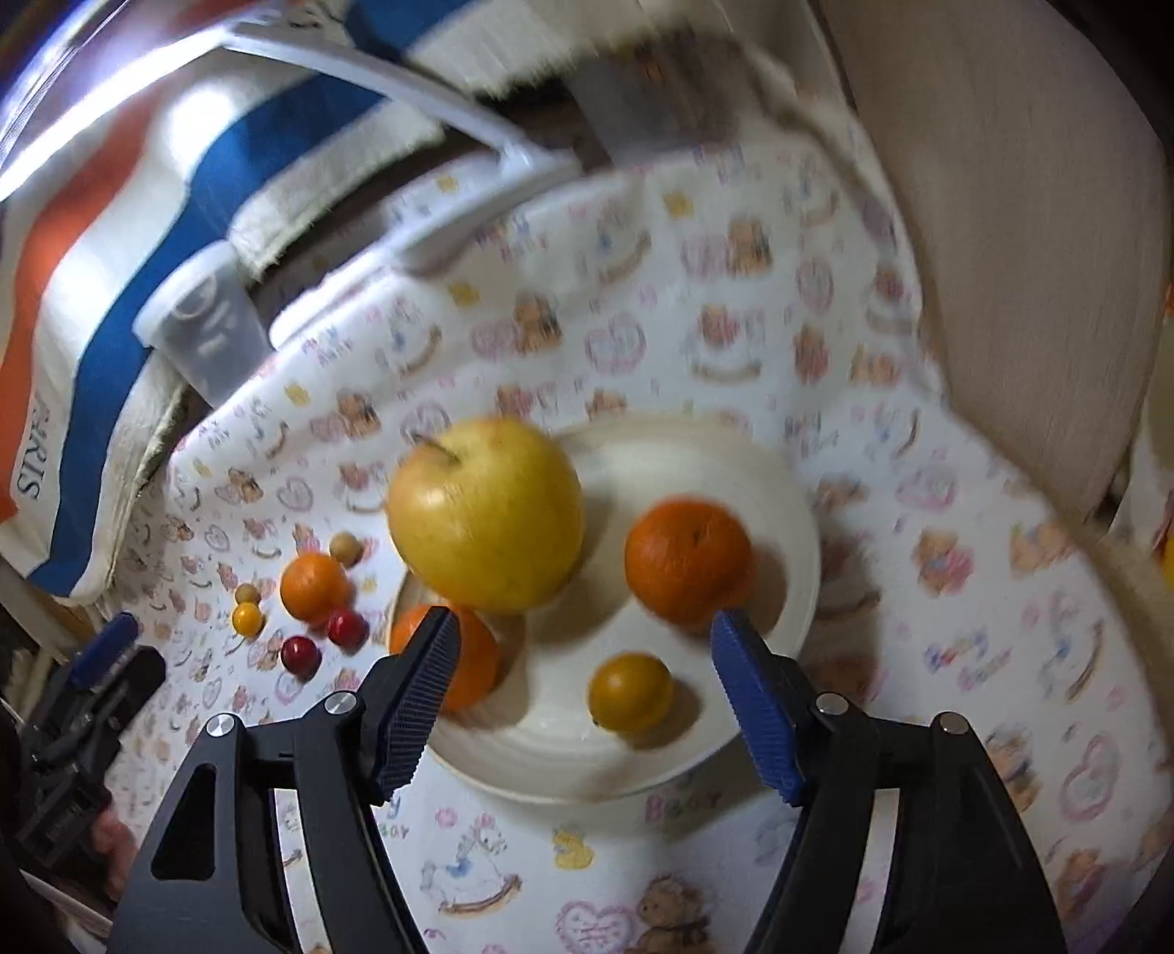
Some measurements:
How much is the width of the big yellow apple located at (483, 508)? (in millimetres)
80 mm
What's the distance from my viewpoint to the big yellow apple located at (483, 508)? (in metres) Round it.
0.16 m
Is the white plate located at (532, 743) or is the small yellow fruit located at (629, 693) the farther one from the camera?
the white plate
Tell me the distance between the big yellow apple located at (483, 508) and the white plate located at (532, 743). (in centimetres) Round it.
9 cm
